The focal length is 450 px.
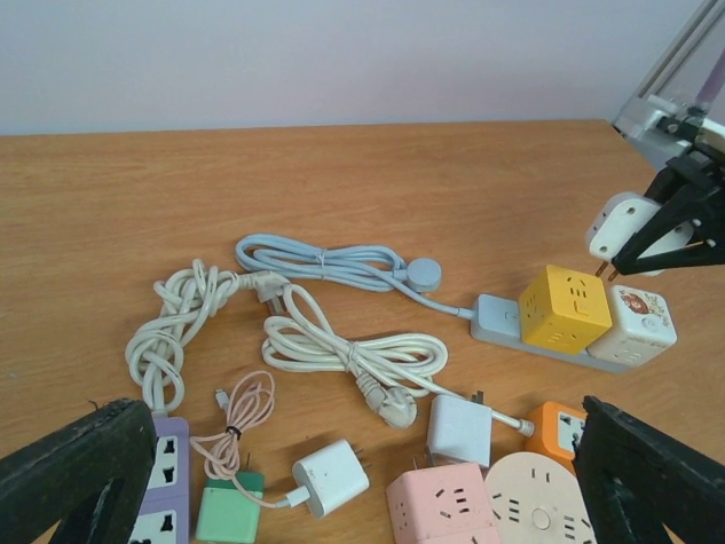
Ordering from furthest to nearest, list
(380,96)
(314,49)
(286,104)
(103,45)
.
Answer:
(380,96)
(286,104)
(314,49)
(103,45)

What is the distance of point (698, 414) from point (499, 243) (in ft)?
0.902

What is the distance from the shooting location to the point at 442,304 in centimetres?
48.8

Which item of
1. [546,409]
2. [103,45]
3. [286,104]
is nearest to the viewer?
[546,409]

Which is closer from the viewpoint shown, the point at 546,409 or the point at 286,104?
the point at 546,409

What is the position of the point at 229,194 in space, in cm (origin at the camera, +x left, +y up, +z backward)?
(15.5, 9.1, -52.1)

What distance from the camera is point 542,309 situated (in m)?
0.419

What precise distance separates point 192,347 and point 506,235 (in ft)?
1.305

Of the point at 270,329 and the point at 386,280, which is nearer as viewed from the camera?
the point at 270,329

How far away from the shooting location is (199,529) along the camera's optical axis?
0.297 meters

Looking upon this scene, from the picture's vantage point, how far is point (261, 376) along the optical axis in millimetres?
397

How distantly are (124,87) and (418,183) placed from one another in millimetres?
375

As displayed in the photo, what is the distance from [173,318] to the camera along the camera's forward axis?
371 mm

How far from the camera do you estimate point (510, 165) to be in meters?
0.675

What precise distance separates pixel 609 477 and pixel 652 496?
0.011m

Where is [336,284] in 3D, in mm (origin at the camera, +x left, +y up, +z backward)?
(28, -13, -474)

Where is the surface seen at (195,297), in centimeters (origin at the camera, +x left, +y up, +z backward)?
(14.7, -2.2, -39.3)

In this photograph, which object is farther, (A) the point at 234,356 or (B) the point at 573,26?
(B) the point at 573,26

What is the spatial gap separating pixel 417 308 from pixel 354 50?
34.0 cm

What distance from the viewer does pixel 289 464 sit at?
1.175ft

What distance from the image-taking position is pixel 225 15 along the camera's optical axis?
1.576ft

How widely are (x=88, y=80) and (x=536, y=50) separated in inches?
23.60

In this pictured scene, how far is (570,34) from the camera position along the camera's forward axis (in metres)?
0.656
